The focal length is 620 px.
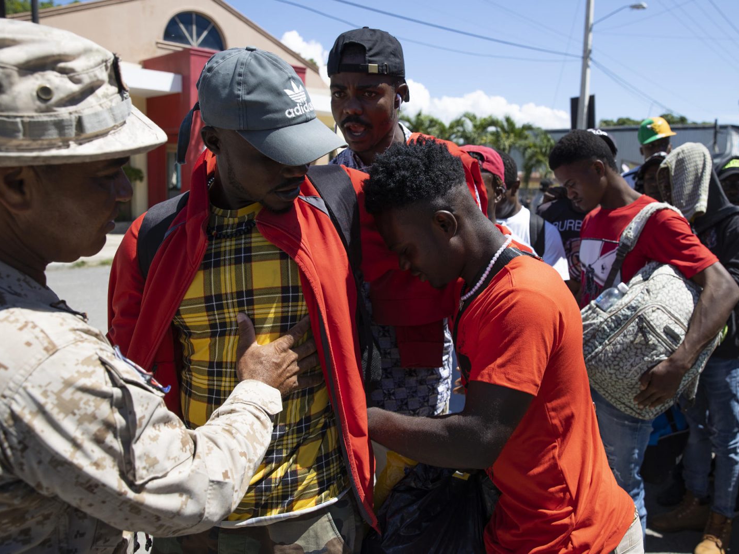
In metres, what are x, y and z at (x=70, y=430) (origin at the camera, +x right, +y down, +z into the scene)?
(-0.53, 0.27, 1.09)

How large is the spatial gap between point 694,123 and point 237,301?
45.7m

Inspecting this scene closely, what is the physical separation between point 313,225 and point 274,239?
0.15 metres

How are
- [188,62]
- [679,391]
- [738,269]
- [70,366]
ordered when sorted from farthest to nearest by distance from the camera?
[188,62] → [738,269] → [679,391] → [70,366]

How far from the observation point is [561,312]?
1.78m

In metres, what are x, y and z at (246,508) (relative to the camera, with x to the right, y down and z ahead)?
(-0.37, 0.69, 1.84)

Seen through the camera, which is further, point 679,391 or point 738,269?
point 738,269

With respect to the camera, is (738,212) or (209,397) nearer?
(209,397)

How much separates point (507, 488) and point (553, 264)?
2.60m

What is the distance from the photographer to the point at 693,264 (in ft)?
9.62

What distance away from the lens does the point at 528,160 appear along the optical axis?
25.8 m

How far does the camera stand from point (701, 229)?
3.64 meters

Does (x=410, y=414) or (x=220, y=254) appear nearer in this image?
(x=220, y=254)

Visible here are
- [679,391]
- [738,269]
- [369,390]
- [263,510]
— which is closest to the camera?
[263,510]

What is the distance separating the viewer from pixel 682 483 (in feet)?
14.7

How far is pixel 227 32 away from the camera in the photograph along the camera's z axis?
72.2 ft

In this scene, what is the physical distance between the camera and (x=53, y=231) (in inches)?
48.9

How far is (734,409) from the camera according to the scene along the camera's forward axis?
12.2 feet

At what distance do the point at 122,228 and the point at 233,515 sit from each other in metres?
19.7

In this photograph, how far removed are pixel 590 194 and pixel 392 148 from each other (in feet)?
6.09

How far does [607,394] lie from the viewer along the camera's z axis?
118 inches

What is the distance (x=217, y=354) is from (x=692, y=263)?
229 centimetres

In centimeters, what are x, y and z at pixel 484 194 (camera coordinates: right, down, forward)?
(45, -32, 239)
